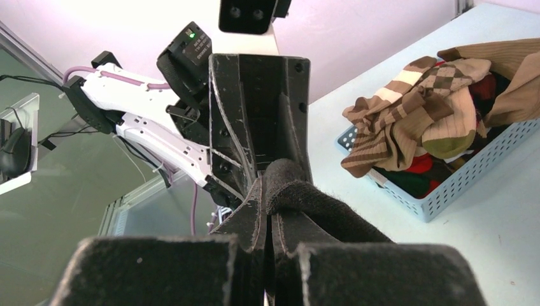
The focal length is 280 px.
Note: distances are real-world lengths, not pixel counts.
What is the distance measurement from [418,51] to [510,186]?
445 mm

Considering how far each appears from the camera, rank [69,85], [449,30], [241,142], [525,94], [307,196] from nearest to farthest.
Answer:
[307,196], [241,142], [525,94], [69,85], [449,30]

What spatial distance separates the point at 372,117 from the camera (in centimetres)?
48.4

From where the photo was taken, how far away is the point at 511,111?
1.247 feet

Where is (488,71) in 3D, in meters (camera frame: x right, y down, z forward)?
(0.347, -0.131, 0.436)

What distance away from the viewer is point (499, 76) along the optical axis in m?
0.434

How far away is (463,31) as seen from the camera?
2.282ft

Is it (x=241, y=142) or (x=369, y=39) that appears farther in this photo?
(x=369, y=39)

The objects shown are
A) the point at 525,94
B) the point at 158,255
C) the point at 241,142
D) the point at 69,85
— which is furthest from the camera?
the point at 69,85

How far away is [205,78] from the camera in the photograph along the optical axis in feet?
0.914

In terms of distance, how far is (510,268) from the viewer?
35.9cm

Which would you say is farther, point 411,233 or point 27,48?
point 27,48

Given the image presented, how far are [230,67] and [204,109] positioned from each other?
144 mm

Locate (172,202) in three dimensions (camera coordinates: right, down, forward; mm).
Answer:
(-299, 147, 818)

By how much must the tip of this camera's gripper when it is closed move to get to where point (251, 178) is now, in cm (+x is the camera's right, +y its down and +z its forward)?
(-1.2, -0.1, 2.9)

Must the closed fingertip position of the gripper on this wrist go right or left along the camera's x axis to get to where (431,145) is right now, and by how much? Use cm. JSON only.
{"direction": "right", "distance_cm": 23.0}

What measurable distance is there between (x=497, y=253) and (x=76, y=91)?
2.153 ft

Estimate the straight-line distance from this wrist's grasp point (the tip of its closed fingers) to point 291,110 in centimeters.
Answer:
8.0

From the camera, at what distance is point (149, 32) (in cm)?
65.6

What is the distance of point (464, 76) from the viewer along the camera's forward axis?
41.2 centimetres

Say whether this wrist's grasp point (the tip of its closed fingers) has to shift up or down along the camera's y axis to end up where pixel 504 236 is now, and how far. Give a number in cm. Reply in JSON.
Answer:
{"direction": "down", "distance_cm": 10.0}

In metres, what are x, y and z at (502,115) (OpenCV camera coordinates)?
(0.330, -0.053, 0.388)

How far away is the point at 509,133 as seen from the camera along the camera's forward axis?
1.340ft

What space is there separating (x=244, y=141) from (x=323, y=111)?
23.39 inches

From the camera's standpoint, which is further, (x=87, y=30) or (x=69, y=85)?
(x=87, y=30)

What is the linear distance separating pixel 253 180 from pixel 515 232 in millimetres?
419

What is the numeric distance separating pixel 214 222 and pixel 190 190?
0.183m
